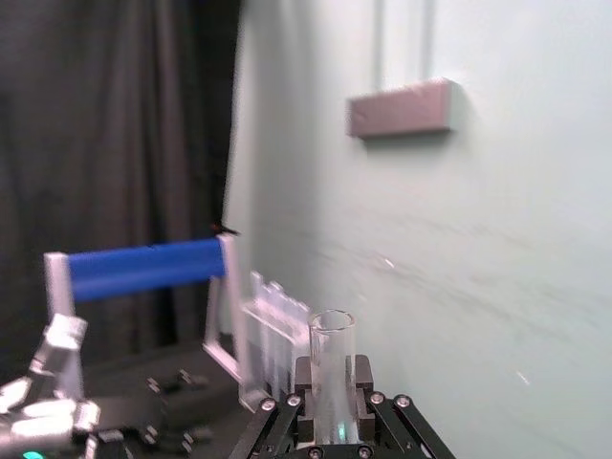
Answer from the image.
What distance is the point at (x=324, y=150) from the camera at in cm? 116.3 cm
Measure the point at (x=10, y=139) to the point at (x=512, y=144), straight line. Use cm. 124.5 cm
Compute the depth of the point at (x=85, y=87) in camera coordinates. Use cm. 108.1 cm
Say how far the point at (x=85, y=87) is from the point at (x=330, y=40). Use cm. 72.9 cm
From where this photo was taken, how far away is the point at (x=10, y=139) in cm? 103.1 cm
